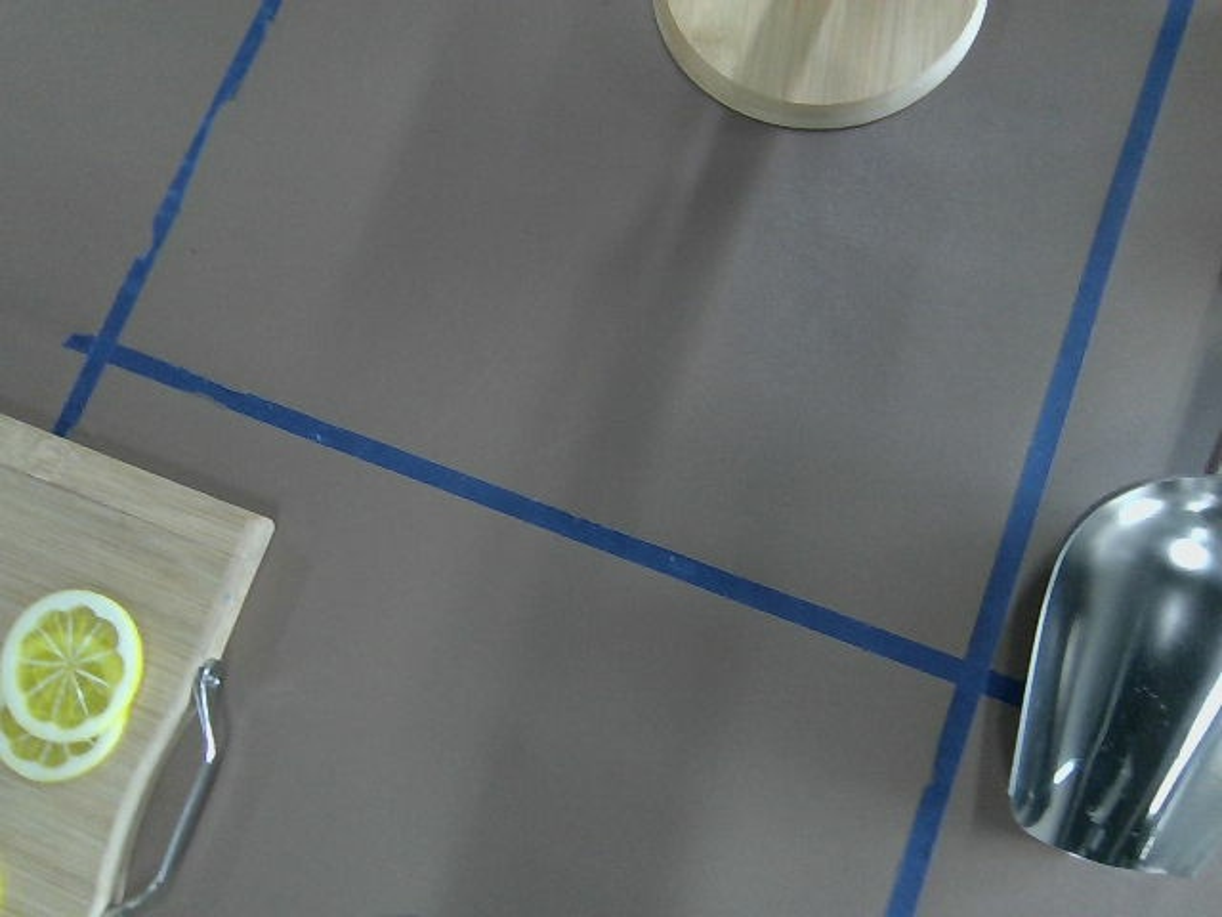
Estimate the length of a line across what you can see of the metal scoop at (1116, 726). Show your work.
True size: about 13.2 cm
Endpoints: (1116, 495), (1116, 866)
Size in pixels = 866 - 495 = 371 px
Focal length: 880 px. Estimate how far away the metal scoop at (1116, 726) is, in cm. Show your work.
Depth = focal length * true size / size in pixels = 880 * 13.2 / 371 = 31.3 cm
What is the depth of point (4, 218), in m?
0.416
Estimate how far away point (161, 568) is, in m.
0.363
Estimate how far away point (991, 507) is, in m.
0.355
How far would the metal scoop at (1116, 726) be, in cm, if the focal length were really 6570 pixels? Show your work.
Depth = focal length * true size / size in pixels = 6570 * 13.2 / 371 = 233.8 cm
